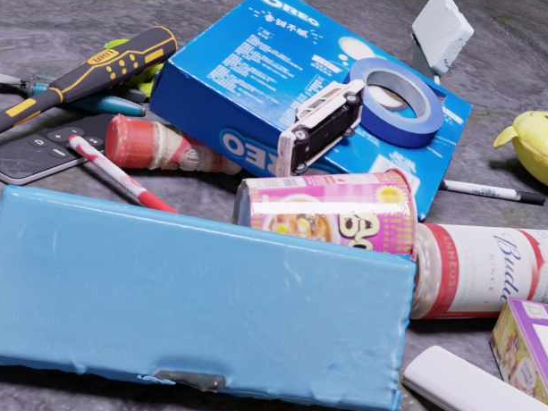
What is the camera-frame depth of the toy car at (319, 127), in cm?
61.8
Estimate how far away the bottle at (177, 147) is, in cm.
66.8
